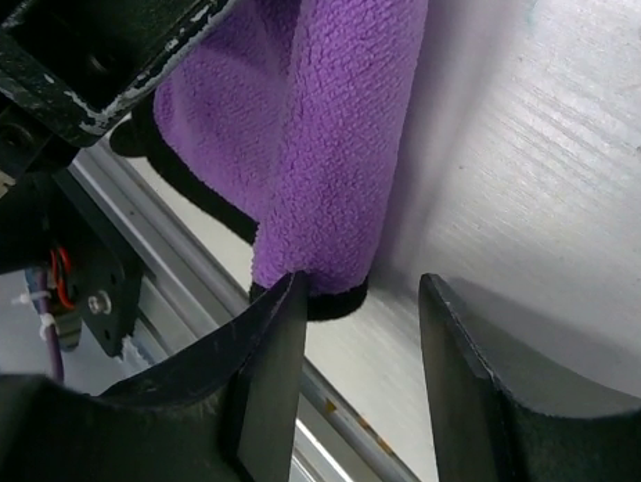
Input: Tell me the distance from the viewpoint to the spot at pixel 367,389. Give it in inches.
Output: 7.3 inches
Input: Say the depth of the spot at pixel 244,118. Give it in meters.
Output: 0.171 meters
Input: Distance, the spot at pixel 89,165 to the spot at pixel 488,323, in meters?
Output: 0.244 meters
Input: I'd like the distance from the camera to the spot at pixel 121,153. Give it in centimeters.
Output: 23.8 centimeters
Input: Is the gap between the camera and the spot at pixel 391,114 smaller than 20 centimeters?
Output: yes
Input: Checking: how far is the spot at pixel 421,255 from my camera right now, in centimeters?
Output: 15.5 centimeters
